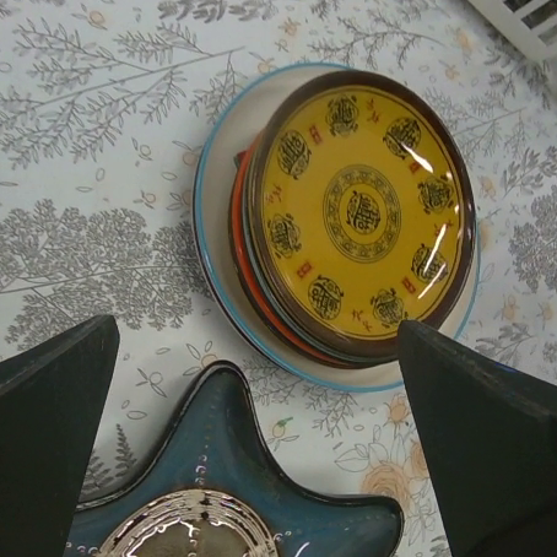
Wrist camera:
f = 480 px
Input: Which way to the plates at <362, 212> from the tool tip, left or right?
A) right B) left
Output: A)
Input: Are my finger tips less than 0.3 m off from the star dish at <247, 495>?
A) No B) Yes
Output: B)
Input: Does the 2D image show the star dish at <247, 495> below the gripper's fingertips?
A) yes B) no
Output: A)
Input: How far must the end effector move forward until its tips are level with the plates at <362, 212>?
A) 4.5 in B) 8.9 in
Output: A)
